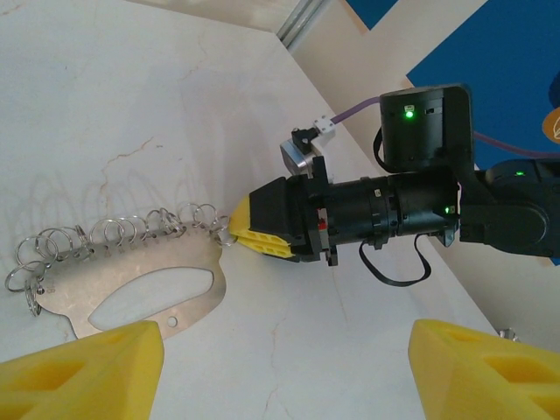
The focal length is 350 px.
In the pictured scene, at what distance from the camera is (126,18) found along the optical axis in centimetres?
41.8

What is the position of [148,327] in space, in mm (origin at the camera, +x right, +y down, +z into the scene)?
(-33, 30, 87)

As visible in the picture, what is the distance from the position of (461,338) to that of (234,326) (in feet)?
0.772

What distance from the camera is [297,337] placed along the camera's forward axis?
324 mm

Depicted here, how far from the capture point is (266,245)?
0.321m

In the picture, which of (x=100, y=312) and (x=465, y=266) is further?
(x=465, y=266)

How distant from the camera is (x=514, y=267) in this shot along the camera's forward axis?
1.992 ft

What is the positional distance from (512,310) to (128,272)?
0.669 metres

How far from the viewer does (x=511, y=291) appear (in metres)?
0.620

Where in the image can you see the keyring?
[141, 263]

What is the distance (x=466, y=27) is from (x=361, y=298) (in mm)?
481

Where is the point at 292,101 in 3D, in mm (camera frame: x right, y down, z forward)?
(20, -182, 578)

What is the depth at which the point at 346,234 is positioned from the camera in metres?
0.293

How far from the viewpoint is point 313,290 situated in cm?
37.0

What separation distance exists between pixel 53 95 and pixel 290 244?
24.6 centimetres

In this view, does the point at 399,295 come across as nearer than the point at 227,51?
Yes

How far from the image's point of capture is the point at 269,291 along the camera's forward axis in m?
0.332

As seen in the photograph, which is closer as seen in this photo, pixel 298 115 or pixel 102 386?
pixel 102 386
